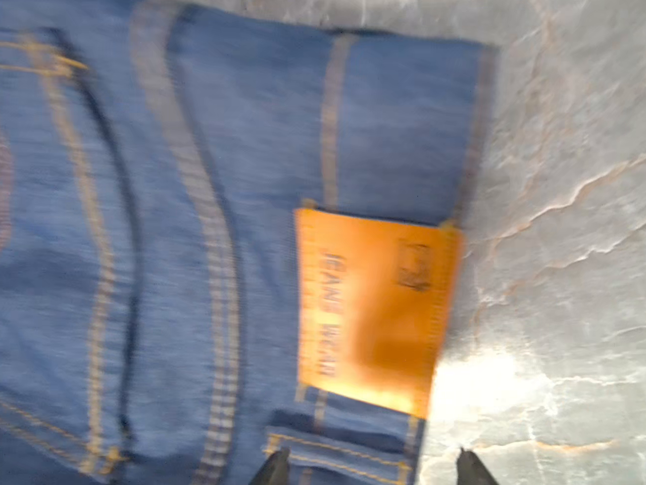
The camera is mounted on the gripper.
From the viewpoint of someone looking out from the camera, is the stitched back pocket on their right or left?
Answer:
Left.
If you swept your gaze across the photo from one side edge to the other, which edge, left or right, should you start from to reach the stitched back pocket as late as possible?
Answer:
Right.
